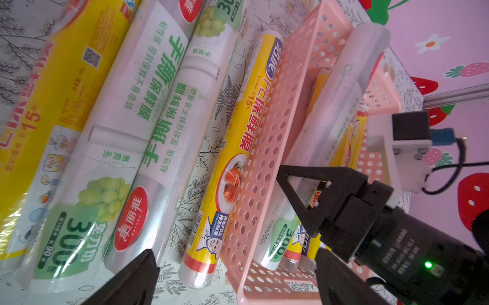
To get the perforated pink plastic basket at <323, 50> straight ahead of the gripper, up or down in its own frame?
up

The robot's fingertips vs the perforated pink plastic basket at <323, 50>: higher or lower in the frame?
lower

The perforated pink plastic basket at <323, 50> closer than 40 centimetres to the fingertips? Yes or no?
yes

